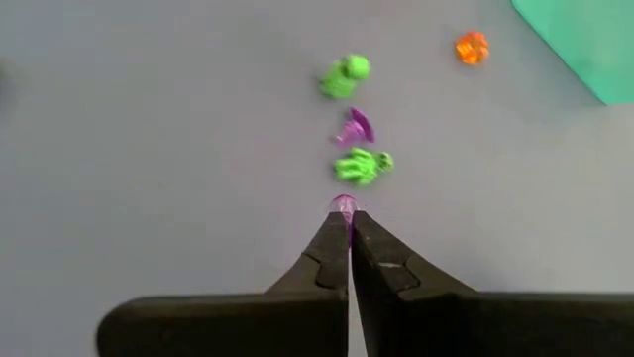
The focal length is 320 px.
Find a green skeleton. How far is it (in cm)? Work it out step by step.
Location: (360, 168)
Edge pixels: (359, 185), (366, 150)
Size in pixels = sqrt((366 - 359)^2 + (185 - 150)^2) = 36 px
Real size ≈ 2.2 cm
Depth = focal length * real size / size in pixels = 320 * 2.2 / 36 = 19.6 cm
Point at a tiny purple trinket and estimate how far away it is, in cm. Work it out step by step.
Location: (358, 132)
Edge pixels: (344, 125), (374, 141)
Size in pixels = sqrt((374 - 344)^2 + (141 - 125)^2) = 34 px
Real size ≈ 2.1 cm
Depth = focal length * real size / size in pixels = 320 * 2.1 / 34 = 19.8 cm
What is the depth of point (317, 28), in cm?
19.9
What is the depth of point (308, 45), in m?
0.195
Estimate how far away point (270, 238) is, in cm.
17.4
